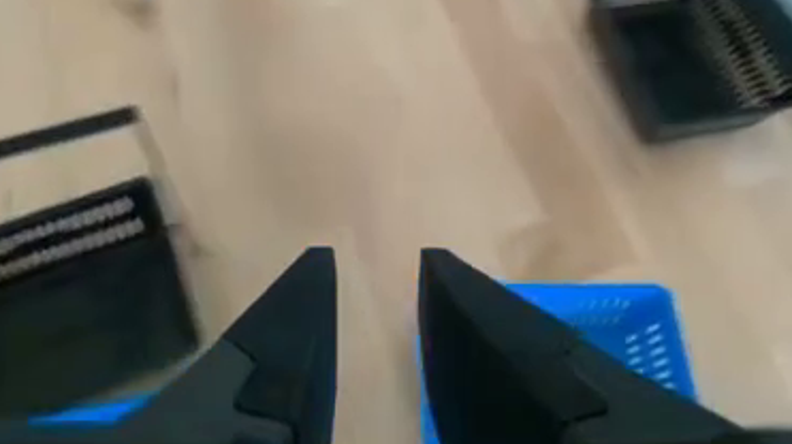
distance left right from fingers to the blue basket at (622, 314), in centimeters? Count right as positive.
18.8

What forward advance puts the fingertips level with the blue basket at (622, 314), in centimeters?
27.3

